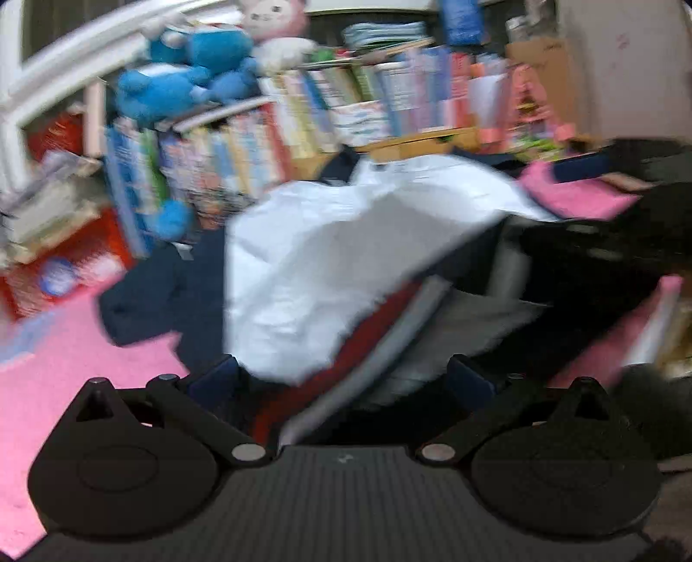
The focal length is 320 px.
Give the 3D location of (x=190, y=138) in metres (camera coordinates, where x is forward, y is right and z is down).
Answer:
(0.529, -0.298, -0.273)

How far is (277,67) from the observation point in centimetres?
57.4

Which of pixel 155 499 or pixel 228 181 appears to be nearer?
pixel 155 499

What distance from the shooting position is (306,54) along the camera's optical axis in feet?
1.940

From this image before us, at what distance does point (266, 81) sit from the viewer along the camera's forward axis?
577 millimetres

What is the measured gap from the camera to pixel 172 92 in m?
0.472

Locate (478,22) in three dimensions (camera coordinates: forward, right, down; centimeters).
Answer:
(59.5, 35.0, -68.0)

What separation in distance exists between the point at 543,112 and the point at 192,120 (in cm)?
72.7

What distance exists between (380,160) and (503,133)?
0.285 m

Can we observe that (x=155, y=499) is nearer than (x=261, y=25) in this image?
Yes

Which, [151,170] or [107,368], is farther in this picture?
[151,170]

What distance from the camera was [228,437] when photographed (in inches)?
2.50

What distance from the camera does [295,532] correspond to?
0.126 ft

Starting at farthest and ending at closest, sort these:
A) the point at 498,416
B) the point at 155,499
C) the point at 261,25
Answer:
the point at 261,25 > the point at 498,416 > the point at 155,499

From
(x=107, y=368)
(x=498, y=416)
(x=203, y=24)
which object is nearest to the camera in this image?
(x=498, y=416)

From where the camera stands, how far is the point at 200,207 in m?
0.577

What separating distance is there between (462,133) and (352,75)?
301 mm

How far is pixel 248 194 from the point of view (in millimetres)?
622

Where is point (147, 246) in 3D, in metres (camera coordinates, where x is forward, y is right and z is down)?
(0.527, -0.374, -0.064)

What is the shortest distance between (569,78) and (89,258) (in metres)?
1.129

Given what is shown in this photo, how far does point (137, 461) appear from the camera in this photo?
0.156ft

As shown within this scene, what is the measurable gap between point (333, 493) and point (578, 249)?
148 mm

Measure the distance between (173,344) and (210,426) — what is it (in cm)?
21.8
